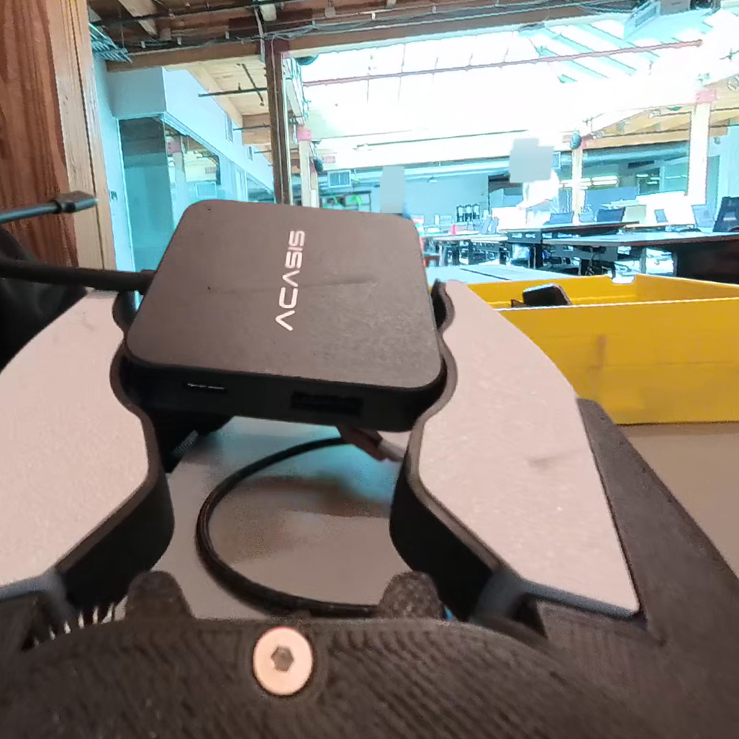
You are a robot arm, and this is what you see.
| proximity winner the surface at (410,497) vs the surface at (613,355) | surface at (410,497) |
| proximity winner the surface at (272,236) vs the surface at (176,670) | surface at (176,670) |
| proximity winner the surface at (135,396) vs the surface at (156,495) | surface at (156,495) |
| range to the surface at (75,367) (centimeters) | 8.6 |
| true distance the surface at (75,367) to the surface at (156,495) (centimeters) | 3.4 |
